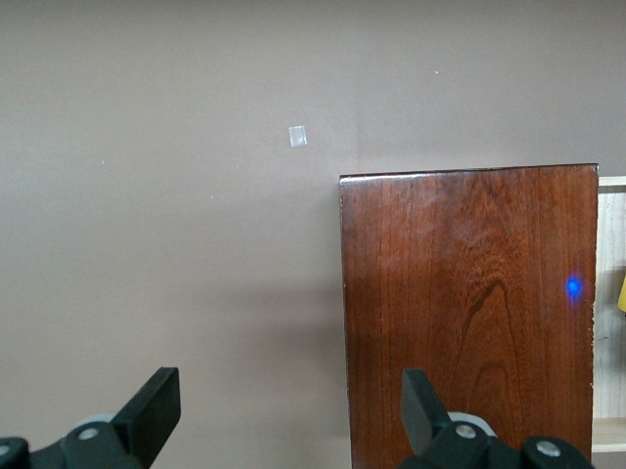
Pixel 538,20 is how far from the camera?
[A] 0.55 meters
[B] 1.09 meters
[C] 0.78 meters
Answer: A
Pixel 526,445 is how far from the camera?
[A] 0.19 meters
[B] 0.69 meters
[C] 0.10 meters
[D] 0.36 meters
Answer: C
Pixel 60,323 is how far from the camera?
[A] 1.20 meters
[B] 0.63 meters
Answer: B
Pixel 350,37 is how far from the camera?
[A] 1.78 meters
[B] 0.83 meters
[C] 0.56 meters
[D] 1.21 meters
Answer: C
